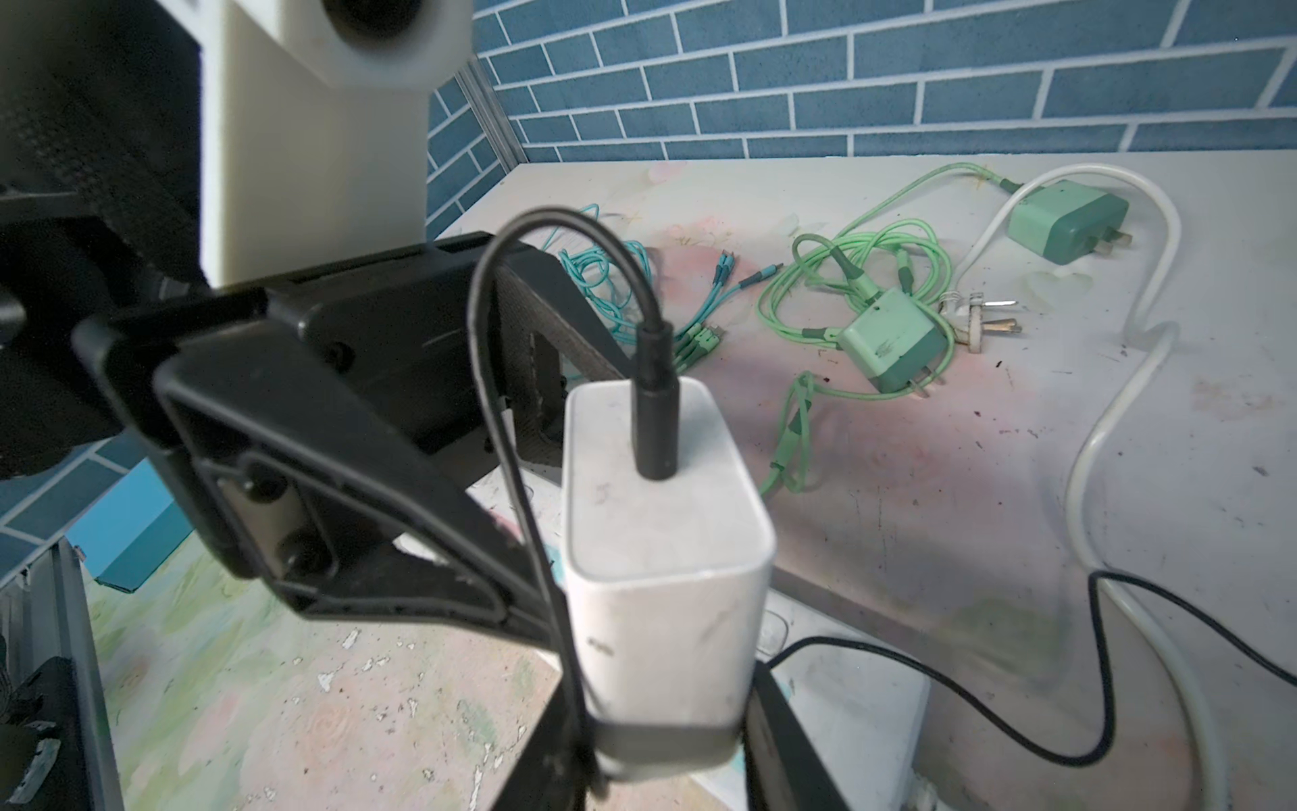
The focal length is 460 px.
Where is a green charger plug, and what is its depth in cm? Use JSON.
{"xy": [1064, 221], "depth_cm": 28.8}
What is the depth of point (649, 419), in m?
0.069
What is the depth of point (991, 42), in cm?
36.6
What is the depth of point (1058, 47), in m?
0.347
